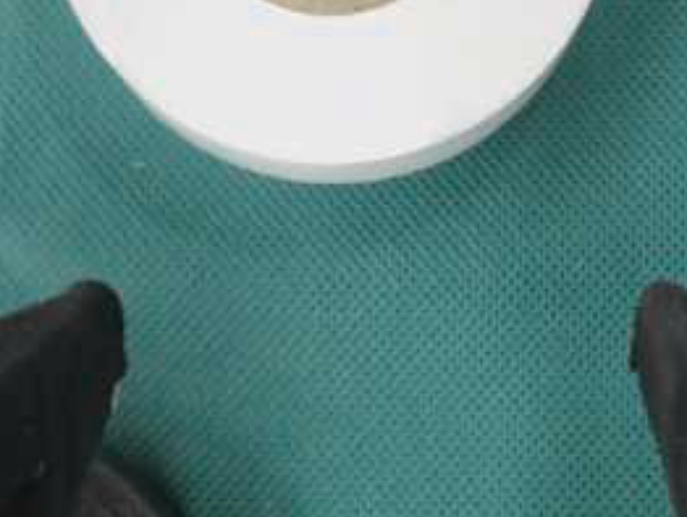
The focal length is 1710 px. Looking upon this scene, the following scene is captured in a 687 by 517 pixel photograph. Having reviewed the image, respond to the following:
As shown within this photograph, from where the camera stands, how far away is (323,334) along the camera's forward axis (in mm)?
237

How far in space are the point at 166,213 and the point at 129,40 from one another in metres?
0.03

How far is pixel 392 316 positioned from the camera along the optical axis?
0.776 feet

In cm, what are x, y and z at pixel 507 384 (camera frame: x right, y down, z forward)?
(2.3, 1.7, 23.5)

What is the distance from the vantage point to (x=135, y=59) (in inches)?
8.73

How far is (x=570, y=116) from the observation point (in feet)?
0.79

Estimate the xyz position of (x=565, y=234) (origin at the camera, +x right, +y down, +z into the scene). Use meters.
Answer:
(0.031, -0.003, 0.237)

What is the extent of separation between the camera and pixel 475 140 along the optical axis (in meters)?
0.23

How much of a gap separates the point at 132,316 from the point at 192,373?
0.038 feet

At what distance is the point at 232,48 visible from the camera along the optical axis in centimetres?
22.2

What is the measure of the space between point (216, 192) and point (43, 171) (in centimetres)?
2.4

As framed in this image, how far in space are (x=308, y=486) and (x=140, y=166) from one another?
5.0 cm

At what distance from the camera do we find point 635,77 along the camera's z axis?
0.24 meters

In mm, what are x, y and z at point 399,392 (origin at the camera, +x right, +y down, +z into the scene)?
(8, 18, 235)

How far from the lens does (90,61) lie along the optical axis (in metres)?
0.24

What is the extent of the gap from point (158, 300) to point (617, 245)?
2.53 inches

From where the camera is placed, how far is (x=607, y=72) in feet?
0.79
